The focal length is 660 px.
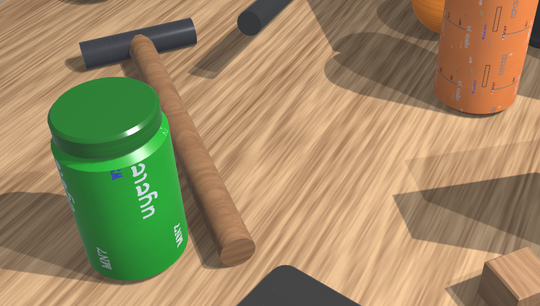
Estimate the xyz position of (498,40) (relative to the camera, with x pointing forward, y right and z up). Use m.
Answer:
(0.505, 0.174, 0.086)

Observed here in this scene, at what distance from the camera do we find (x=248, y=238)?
43.2 centimetres

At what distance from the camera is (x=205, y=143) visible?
1.792ft

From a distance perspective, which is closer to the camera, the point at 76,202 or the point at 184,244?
the point at 76,202

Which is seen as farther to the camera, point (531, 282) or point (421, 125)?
point (421, 125)

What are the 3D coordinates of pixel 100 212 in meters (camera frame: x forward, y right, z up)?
(0.392, -0.100, -0.035)

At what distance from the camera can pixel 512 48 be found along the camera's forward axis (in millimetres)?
512

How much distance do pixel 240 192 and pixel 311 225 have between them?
63 mm

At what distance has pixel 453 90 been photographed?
1.796 feet

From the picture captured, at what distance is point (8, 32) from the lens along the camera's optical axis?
0.705 meters

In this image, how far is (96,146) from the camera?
362mm

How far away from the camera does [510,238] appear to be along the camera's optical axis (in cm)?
45.2

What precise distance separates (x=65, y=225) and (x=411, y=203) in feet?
0.826

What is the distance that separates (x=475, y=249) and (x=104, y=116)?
25.7 centimetres

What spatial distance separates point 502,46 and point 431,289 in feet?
0.667

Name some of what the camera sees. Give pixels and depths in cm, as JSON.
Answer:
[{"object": "jar", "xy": [120, 176], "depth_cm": 37.5}, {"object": "hammer", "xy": [181, 128], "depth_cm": 52.1}]

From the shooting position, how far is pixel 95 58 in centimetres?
62.7
